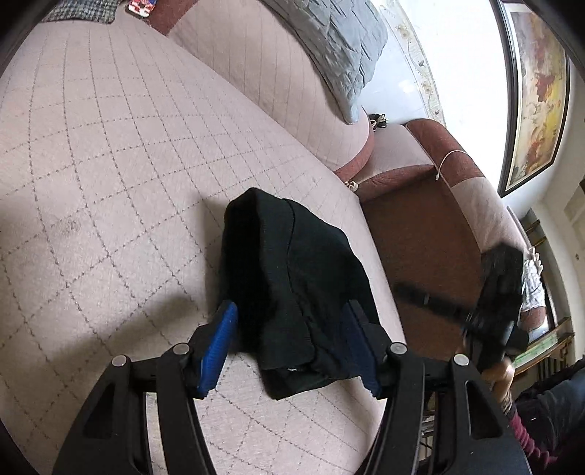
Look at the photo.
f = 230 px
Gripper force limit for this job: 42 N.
> Compute the depth of the quilted pink sofa @ [110, 164] in camera coordinates. Use centimetres. Round it. Don't use digits.
Eleven centimetres.
> Check if the spot at [245, 121] is closer to camera than the spot at [274, 386]. Reply YES or NO.
NO.
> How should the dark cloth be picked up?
Pinch a raised fold near the top of the cloth and lift it gently so it doesn't drag.
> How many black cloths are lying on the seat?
There is one black cloth on the seat.
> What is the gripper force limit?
42 N
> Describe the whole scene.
A crumpled black cloth lies on a pale quilted seat with brownish trim. Black gripper fingers reach in from the bottom edge, and a grey cushion sits at the top. A framed picture hangs on the wall at the right, and another dark robotic gripper is visible on that side.
> what depth is the spot at [234, 283] at
Use centimetres. Round it. Don't use digits.
Sixteen centimetres.
> I'd like to know which is nearer the camera: the spot at [128, 142] or the spot at [286, 86].
The spot at [128, 142].
